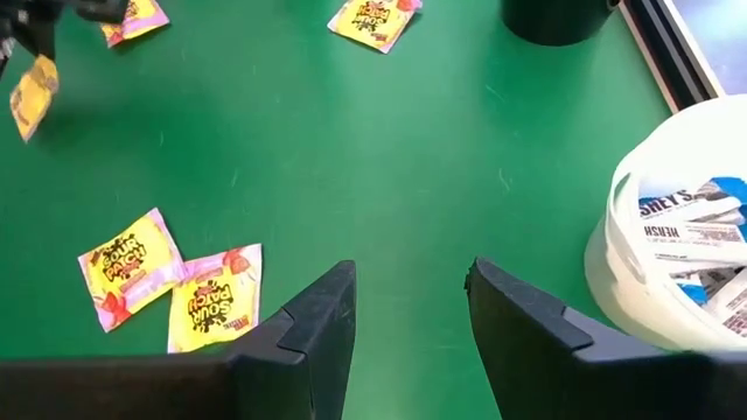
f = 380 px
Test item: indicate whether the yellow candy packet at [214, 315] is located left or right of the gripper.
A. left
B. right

A.

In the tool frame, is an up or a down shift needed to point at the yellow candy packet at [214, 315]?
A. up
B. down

B.

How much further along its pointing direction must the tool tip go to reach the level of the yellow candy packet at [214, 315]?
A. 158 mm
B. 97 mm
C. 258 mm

A.

